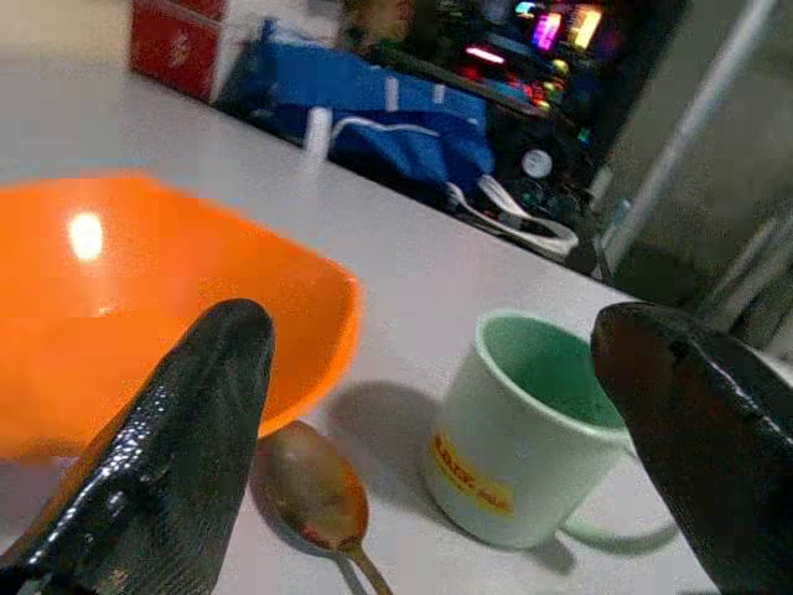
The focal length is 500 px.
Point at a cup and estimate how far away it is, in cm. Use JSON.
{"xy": [529, 433], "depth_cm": 18.6}
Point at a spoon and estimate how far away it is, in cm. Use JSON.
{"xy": [312, 486], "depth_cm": 21.1}
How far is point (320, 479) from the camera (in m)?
0.215
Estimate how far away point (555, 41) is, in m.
1.041
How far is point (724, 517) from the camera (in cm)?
6.7
